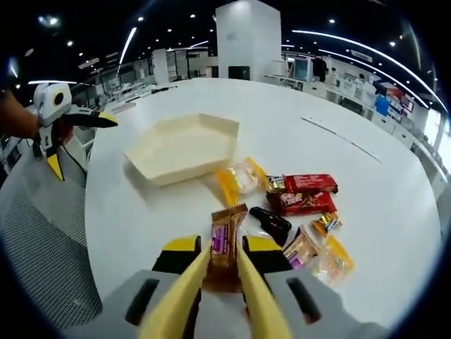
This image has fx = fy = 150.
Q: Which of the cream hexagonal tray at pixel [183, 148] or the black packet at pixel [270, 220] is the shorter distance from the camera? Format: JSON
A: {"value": "black packet"}
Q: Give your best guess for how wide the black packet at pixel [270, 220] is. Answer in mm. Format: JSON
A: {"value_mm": 21}
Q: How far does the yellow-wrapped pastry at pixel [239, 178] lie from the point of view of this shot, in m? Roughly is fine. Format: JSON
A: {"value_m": 0.18}
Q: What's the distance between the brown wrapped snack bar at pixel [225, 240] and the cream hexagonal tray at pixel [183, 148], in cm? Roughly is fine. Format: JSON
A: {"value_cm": 20}
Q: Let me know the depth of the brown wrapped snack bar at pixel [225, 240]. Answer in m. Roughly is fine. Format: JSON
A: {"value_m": 0.12}
